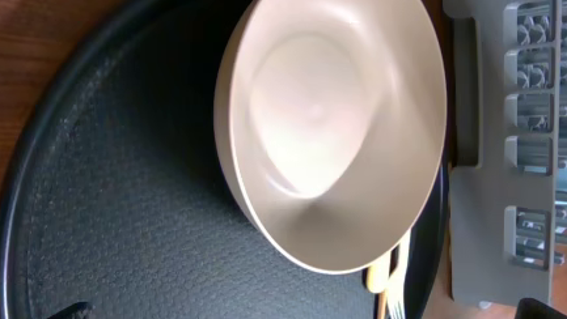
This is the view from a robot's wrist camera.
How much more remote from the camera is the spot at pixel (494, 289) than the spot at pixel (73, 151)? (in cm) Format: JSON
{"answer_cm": 19.0}

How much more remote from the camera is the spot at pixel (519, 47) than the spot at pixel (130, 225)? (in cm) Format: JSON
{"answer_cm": 13.6}

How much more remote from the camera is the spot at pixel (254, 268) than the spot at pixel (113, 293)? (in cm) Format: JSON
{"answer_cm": 5.8}

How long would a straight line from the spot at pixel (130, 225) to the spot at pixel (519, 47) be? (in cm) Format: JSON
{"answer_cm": 34.9}

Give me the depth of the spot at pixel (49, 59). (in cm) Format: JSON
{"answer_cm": 20.5}

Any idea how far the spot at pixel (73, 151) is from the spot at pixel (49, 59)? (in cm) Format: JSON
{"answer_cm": 4.4}

